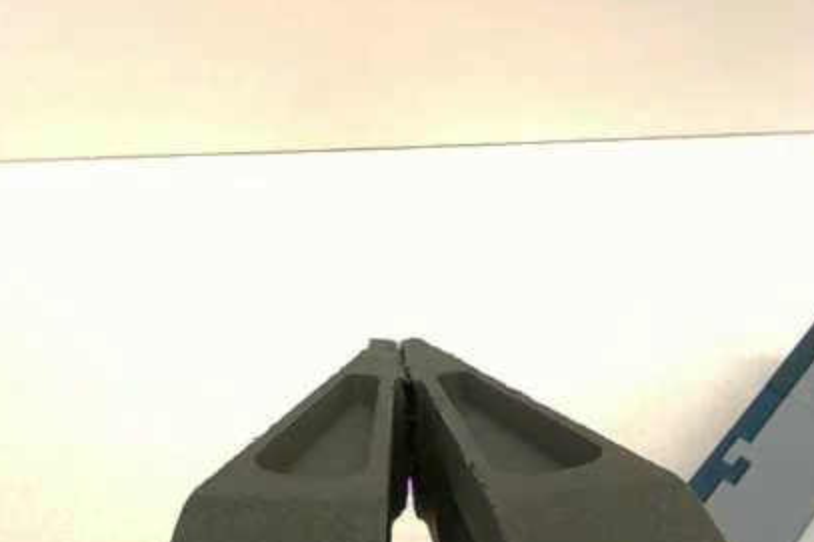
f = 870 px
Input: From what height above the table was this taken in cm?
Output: 44.4 cm
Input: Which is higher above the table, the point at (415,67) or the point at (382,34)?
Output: The point at (382,34)
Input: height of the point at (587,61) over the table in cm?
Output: 7.1 cm
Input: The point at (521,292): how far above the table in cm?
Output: 0.0 cm
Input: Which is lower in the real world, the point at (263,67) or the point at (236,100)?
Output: The point at (236,100)
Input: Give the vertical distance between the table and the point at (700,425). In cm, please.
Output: 0.0 cm
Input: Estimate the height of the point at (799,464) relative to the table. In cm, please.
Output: 8.4 cm
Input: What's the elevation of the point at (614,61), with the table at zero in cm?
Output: 7.1 cm
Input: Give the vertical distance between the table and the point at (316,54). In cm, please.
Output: 8.6 cm
